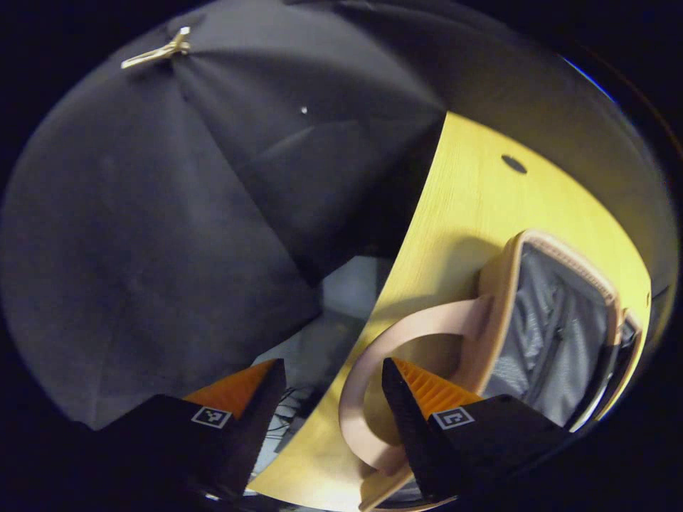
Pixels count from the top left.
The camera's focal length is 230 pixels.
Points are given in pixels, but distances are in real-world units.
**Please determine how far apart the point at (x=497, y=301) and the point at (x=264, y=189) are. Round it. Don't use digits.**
forty centimetres

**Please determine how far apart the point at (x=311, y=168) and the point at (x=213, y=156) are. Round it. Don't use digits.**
twenty-one centimetres

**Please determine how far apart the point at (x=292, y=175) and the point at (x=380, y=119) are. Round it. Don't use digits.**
twenty-three centimetres

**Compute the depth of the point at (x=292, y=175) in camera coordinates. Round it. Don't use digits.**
forty-one centimetres

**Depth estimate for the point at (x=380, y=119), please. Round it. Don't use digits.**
thirty-nine centimetres

